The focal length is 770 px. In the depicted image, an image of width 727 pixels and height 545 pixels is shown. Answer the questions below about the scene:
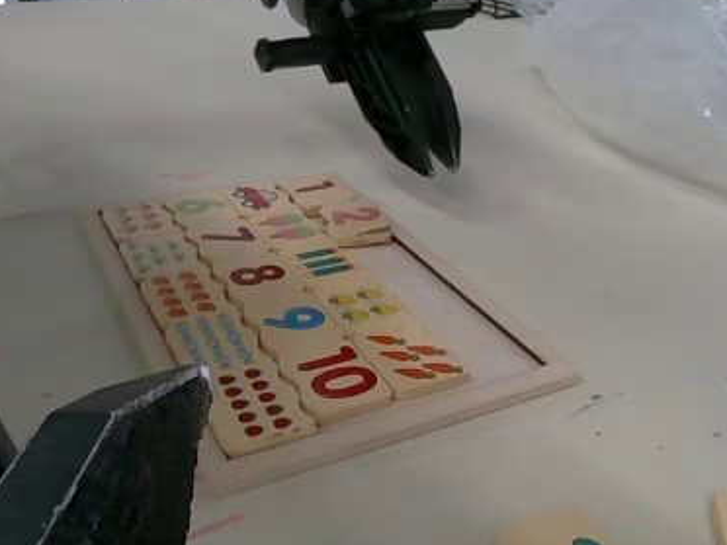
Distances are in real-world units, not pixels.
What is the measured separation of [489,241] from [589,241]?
4.8 cm

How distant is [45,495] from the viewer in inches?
2.51

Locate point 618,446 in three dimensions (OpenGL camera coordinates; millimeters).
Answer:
(79, -54, -230)

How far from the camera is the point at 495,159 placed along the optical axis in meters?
0.447

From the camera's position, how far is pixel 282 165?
42.6cm

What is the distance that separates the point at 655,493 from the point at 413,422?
0.074m

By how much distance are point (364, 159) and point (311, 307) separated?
6.61 inches

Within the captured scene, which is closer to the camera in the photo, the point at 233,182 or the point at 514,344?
the point at 514,344

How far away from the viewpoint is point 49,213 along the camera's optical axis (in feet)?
1.193

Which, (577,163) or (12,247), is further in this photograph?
(577,163)

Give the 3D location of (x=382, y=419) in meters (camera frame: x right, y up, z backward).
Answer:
(0.006, -0.045, -0.233)

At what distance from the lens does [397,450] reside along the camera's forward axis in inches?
8.90

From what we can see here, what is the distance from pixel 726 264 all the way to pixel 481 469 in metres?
0.189

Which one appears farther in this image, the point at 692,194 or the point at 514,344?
the point at 692,194

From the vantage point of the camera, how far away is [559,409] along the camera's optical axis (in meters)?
0.246

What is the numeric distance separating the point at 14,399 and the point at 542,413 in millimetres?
168

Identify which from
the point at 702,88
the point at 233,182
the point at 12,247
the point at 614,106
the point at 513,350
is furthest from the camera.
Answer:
the point at 614,106

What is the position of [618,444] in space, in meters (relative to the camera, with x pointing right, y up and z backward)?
(0.079, -0.053, -0.230)

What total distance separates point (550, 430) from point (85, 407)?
18.3cm

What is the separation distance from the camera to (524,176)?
42.4cm

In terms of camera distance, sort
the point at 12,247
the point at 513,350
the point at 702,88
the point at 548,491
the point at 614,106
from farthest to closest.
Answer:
the point at 614,106 → the point at 702,88 → the point at 12,247 → the point at 513,350 → the point at 548,491

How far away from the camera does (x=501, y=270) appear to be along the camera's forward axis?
32.8 cm

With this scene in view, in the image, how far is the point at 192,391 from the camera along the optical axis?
0.098 metres
